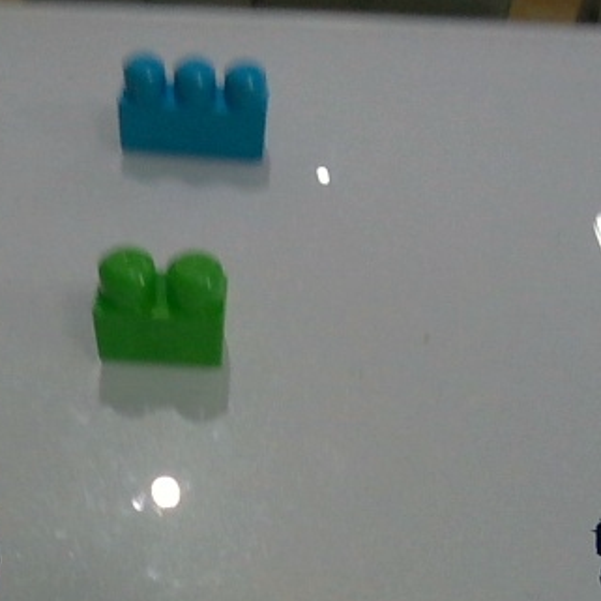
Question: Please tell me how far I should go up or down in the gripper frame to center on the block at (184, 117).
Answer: Go 1.7 inches down.

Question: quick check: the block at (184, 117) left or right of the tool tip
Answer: Left, I think.

